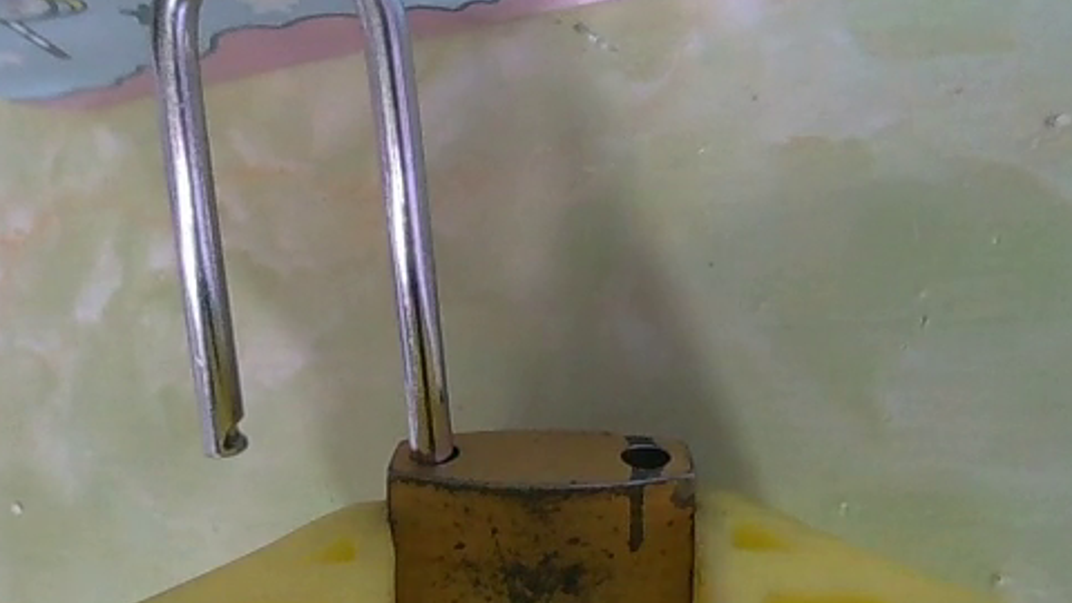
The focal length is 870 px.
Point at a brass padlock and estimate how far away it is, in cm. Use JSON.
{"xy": [541, 543], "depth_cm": 7.7}
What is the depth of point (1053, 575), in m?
0.08
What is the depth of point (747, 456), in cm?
9.5
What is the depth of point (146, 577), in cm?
12.9
